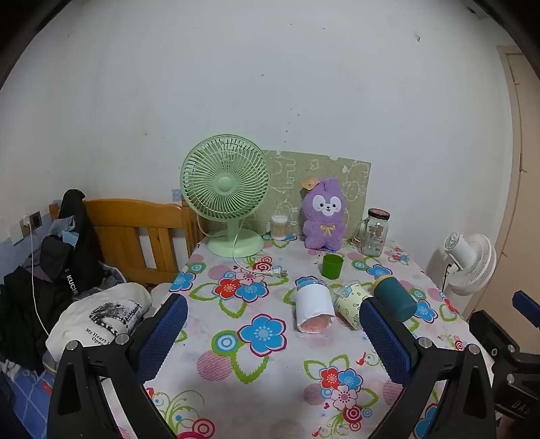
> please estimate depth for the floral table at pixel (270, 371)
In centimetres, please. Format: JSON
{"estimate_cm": 26.5}
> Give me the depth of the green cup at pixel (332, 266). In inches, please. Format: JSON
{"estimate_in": 19.0}
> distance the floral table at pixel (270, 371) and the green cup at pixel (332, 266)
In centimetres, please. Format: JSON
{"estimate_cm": 29.4}
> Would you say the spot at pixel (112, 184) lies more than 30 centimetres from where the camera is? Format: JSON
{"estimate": true}
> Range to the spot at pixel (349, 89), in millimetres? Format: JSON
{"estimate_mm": 527}
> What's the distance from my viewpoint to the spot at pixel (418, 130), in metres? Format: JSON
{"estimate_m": 0.568}
